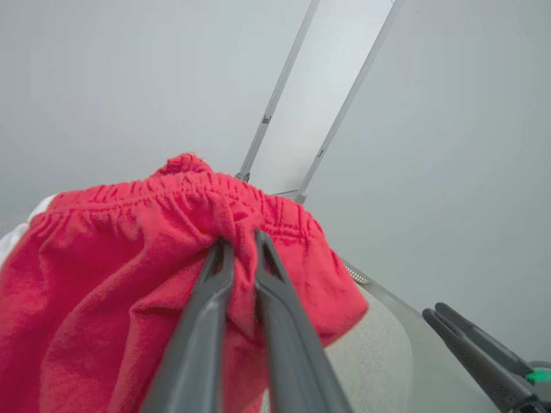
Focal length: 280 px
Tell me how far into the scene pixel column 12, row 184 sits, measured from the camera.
52 cm
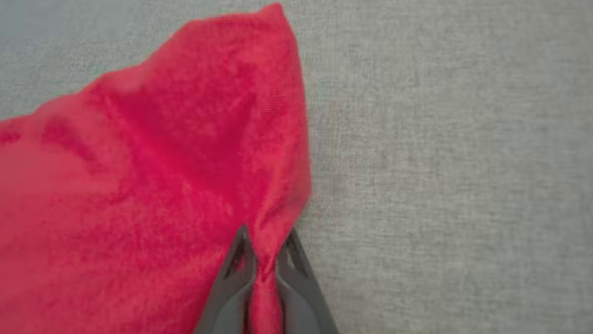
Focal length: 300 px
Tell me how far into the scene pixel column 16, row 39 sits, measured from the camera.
19 cm
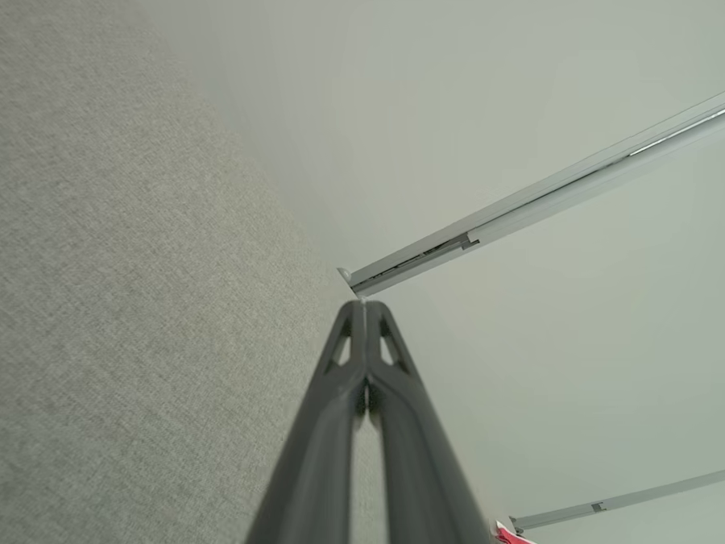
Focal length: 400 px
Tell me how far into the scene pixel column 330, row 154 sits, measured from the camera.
73 cm
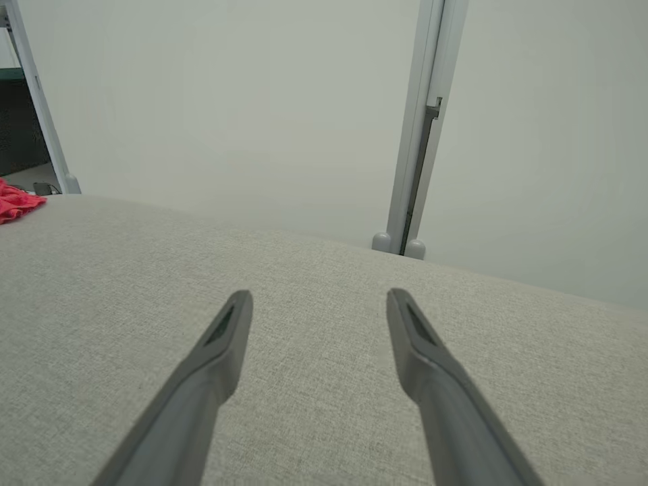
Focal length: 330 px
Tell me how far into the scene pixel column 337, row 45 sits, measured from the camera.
62 cm
